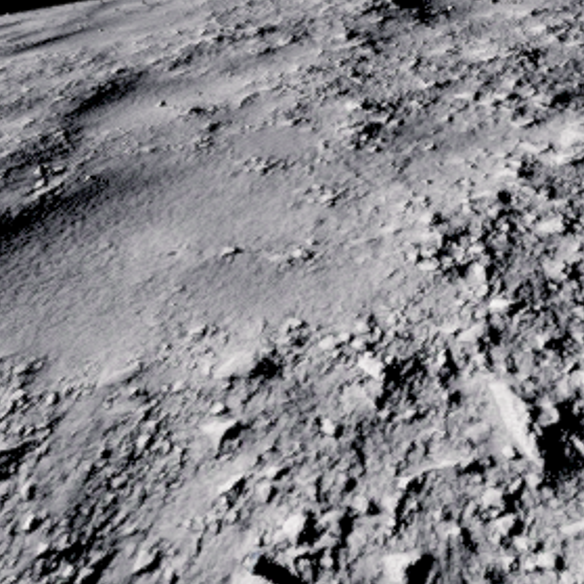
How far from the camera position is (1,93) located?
13.0ft

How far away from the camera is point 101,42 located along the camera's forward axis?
4929 mm

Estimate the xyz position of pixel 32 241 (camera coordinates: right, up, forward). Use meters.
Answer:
(-0.84, 0.16, 2.06)

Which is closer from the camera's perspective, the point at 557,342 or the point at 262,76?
the point at 557,342

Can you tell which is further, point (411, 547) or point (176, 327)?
point (176, 327)

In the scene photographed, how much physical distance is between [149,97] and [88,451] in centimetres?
246

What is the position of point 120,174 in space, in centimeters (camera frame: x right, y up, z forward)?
(-66, 45, 245)

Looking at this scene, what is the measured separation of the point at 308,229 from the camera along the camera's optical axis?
1908mm

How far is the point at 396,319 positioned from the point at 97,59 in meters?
3.68

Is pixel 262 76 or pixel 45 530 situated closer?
pixel 45 530

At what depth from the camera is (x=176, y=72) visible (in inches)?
146

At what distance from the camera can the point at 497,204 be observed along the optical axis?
190 cm

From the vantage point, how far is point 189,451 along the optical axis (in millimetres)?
1261

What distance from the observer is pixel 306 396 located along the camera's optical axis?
1.35m

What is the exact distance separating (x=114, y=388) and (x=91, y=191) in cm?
114

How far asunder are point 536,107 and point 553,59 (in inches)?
23.2

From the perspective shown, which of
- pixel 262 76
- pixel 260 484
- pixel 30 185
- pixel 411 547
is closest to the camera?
pixel 411 547

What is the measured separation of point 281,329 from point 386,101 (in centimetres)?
153

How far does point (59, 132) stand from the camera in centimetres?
303

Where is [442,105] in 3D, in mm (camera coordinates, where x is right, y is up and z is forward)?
(560, 725, 2603)

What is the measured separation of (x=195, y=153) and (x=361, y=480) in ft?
5.44

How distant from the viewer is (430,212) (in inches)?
75.0

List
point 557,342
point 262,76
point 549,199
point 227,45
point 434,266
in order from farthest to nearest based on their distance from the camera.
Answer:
point 227,45 > point 262,76 > point 549,199 > point 434,266 > point 557,342
